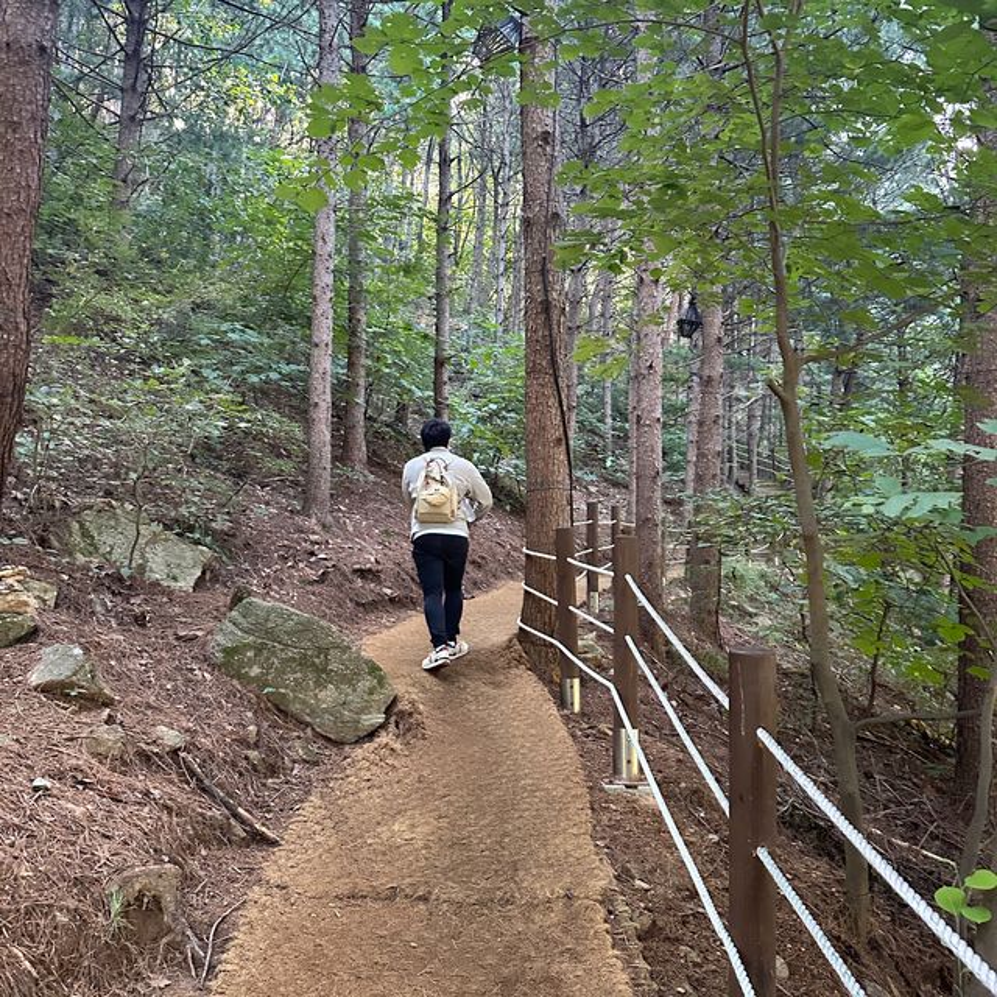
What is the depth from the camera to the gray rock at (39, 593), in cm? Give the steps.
Edge pixels: (25, 589), (58, 589)
Actual size parallel to the image plane ≈ 21.9 cm
Apparent size = 58 − 25 = 33 px
Focal length ≈ 750 px
Depth = focal length × actual size ÷ apparent size = 750 × 21.9 ÷ 33 = 497.7 cm
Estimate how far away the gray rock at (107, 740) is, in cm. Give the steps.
Edge pixels: (82, 742), (126, 742)
Actual size parallel to the image plane ≈ 21.3 cm
Apparent size = 126 − 82 = 44 px
Depth = focal length × actual size ÷ apparent size = 750 × 21.3 ÷ 44 = 363.1 cm
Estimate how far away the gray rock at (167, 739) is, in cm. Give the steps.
Edge pixels: (152, 738), (187, 738)
Actual size parallel to the image plane ≈ 18.2 cm
Apparent size = 187 − 152 = 35 px
Depth = focal length × actual size ÷ apparent size = 750 × 18.2 ÷ 35 = 390.0 cm
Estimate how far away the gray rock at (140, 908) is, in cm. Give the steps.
Edge pixels: (144, 865), (144, 943)
Actual size parallel to the image plane ≈ 30.4 cm
Apparent size = 943 − 865 = 78 px
Depth = focal length × actual size ÷ apparent size = 750 × 30.4 ÷ 78 = 292.3 cm
